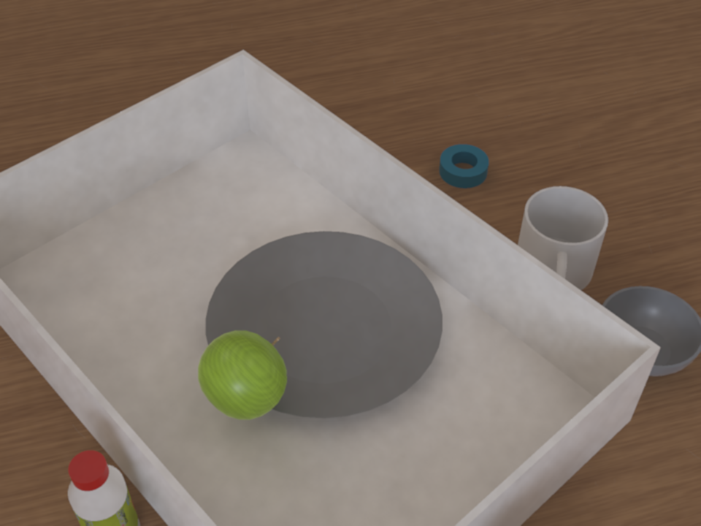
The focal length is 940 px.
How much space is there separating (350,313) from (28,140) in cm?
50.2

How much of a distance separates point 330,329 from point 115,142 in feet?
1.079

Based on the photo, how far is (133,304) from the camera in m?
1.014

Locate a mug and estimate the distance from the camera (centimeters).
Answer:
(564,225), 106.2 centimeters

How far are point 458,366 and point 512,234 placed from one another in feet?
0.670

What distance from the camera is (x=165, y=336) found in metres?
0.985

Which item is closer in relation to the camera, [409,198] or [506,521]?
[506,521]

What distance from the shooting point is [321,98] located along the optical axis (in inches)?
49.42

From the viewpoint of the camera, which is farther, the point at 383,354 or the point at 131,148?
the point at 131,148

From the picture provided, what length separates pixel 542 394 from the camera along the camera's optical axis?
93.8cm

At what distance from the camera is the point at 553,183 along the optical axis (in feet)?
3.758

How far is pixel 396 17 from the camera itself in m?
1.381

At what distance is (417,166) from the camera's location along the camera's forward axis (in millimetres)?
1166

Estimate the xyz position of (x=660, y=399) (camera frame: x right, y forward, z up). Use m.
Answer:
(0.310, 0.937, -0.137)

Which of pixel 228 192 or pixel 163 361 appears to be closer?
pixel 163 361

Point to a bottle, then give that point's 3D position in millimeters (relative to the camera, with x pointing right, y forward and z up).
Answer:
(99, 492), at (-203, 758, -186)

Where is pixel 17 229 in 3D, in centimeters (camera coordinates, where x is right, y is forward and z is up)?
(-36.8, 103.3, 3.7)

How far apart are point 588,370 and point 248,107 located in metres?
0.537

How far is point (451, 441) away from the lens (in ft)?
2.957
